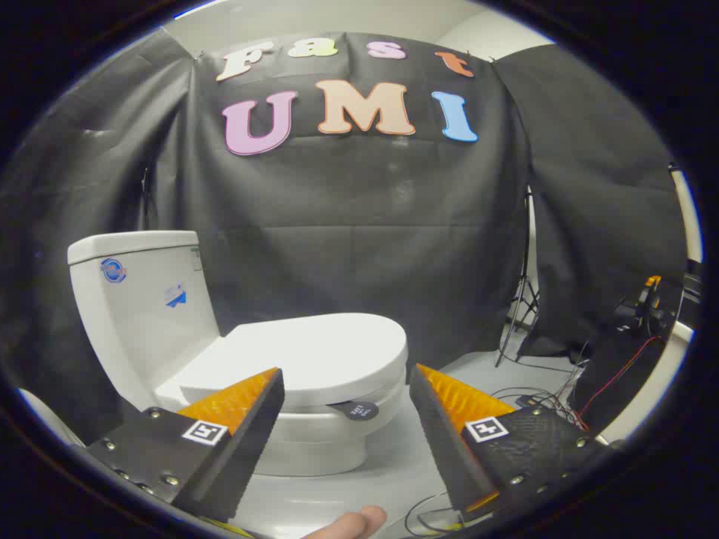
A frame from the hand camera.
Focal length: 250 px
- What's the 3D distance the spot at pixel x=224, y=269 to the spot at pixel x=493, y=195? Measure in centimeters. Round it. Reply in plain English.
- Going straight from the spot at pixel x=224, y=269 to the spot at pixel x=493, y=195 covers 109 centimetres.
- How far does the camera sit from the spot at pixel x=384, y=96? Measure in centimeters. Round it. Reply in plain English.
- The camera depth at the spot at pixel x=384, y=96 is 74 centimetres.
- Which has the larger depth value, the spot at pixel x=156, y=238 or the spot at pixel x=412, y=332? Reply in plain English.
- Measured from the camera, the farther of the spot at pixel x=156, y=238 and the spot at pixel x=412, y=332 is the spot at pixel x=412, y=332.
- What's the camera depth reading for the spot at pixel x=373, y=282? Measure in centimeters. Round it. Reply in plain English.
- The z-distance from the camera to the spot at pixel x=373, y=282 is 85 centimetres.
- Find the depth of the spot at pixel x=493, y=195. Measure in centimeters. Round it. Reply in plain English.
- From where the picture was taken, the spot at pixel x=493, y=195 is about 82 centimetres away.
